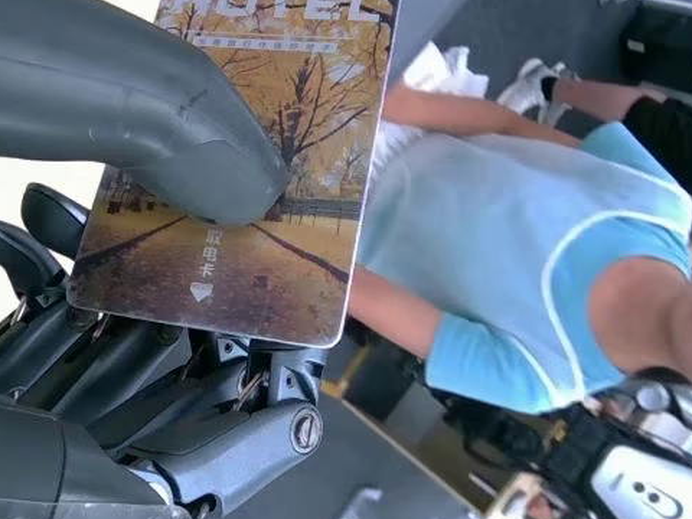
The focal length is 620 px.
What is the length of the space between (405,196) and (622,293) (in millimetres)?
319

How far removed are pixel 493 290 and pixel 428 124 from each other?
30.0 centimetres

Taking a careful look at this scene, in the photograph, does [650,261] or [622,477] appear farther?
[622,477]

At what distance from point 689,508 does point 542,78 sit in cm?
158.5

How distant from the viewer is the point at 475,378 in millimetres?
803

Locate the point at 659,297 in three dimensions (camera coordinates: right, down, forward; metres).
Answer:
(0.351, 0.044, 0.756)

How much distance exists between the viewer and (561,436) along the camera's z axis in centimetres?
198.0

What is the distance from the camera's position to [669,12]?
2.817 metres

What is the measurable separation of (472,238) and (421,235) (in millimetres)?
77

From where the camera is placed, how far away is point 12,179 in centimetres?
40.5

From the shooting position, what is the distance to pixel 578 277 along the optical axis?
80.8 centimetres

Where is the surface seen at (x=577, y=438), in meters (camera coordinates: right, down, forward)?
(0.682, 0.539, 1.946)

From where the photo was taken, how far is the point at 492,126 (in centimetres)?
98.8

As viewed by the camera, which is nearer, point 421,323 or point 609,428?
point 421,323

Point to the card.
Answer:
(322,137)

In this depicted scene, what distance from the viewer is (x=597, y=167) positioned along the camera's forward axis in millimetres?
866

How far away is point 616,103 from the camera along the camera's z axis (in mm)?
2340
